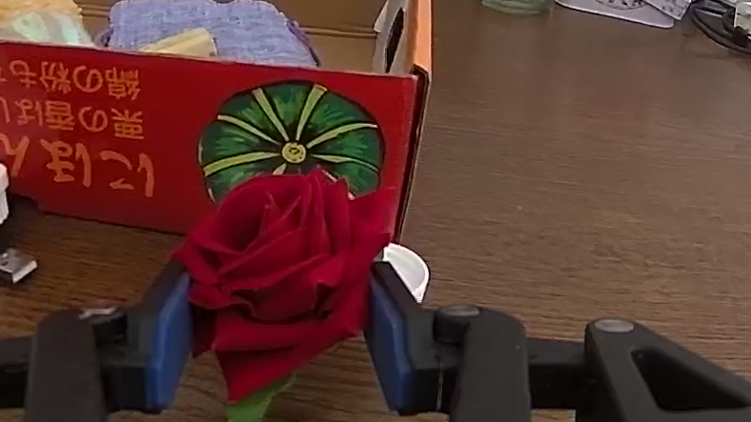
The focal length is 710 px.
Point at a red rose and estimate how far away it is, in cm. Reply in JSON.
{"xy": [280, 263], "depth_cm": 13.4}
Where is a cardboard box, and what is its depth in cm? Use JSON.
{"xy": [132, 138], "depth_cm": 23.1}
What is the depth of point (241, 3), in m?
0.354
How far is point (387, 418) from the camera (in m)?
0.178
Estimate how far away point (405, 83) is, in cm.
20.8
